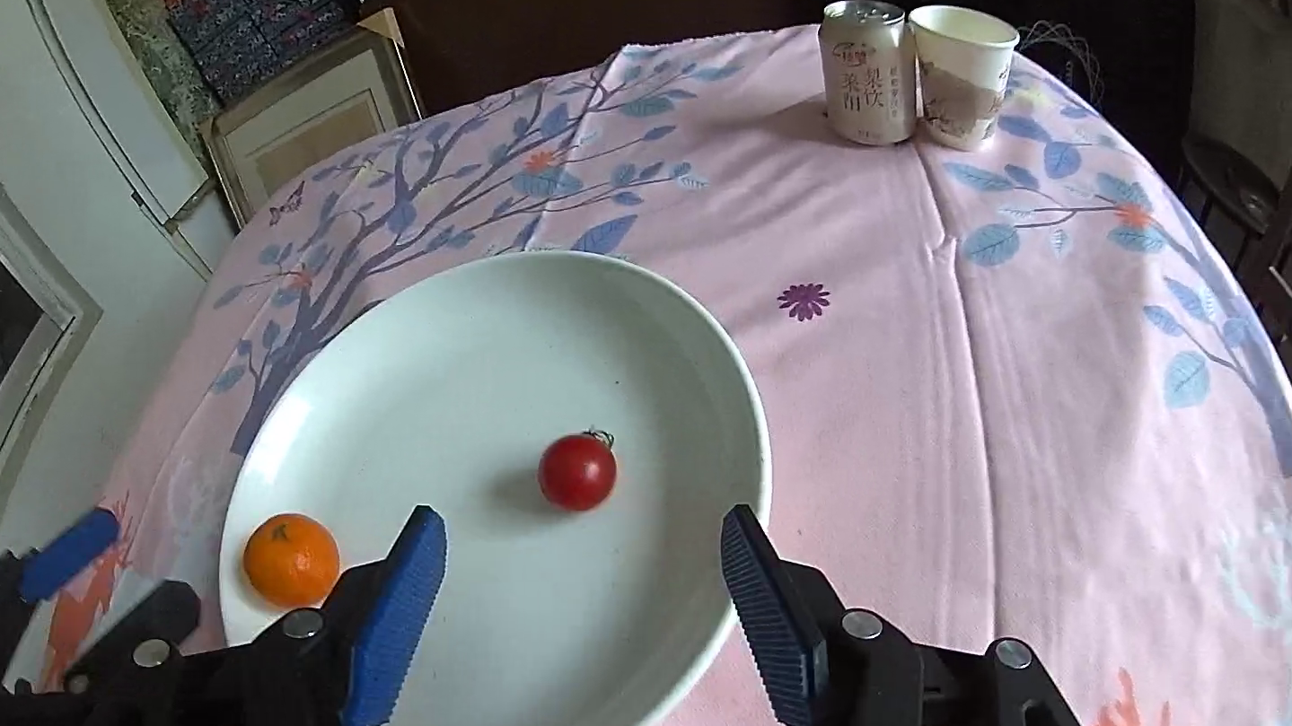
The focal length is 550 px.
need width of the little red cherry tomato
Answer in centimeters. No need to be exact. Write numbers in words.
three centimetres

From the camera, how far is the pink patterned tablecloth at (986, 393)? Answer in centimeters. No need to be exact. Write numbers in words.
nineteen centimetres

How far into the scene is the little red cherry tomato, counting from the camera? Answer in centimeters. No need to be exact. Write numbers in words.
twenty centimetres

